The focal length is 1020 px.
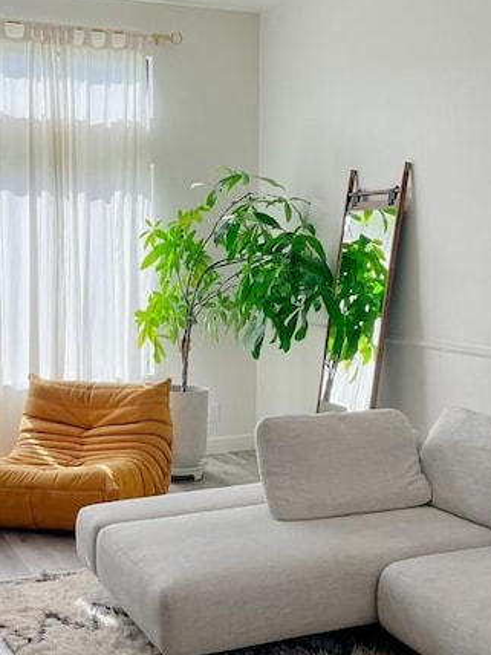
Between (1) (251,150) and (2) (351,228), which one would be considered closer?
(2) (351,228)

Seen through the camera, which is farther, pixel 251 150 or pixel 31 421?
pixel 251 150

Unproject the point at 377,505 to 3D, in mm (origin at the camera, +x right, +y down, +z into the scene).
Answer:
(475, 641, 3685)

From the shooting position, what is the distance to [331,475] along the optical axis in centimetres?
365

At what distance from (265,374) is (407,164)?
1.97 meters

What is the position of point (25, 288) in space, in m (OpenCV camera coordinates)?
(-1.23, -0.22, 5.68)

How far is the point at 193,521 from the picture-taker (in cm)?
355

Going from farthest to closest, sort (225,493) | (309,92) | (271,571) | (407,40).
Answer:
(309,92), (407,40), (225,493), (271,571)

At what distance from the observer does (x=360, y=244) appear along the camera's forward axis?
5.06m

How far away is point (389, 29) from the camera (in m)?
4.84

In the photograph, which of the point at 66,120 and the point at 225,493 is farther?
the point at 66,120

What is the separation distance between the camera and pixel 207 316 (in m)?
5.97

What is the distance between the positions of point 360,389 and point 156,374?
1.59 meters

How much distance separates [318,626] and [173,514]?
77 cm

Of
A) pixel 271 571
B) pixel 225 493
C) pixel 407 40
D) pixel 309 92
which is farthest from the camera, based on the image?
pixel 309 92

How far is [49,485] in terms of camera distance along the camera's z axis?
14.6 ft

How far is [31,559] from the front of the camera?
429 cm

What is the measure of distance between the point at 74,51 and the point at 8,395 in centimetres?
197

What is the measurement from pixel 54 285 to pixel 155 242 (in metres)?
0.66

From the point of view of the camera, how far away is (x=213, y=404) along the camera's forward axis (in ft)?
20.6

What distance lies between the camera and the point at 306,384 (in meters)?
5.73

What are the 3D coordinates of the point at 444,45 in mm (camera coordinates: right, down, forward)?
(883, -1253, 4439)

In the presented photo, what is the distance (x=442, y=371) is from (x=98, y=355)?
2.22 metres
